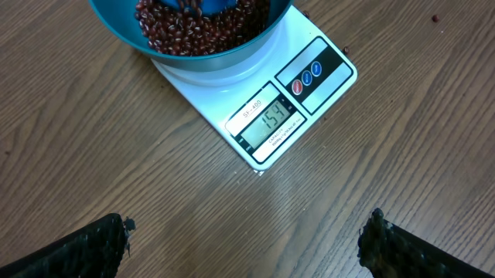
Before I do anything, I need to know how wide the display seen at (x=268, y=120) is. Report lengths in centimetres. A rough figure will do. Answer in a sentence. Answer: The real-world width of the display seen at (x=268, y=120) is close to 2 cm.
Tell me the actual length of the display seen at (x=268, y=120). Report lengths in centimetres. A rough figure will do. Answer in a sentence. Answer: The longest measurement of the display seen at (x=268, y=120) is around 5 cm.
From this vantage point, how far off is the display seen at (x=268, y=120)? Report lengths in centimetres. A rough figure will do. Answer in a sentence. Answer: In camera coordinates, the display seen at (x=268, y=120) has a depth of 25 cm.
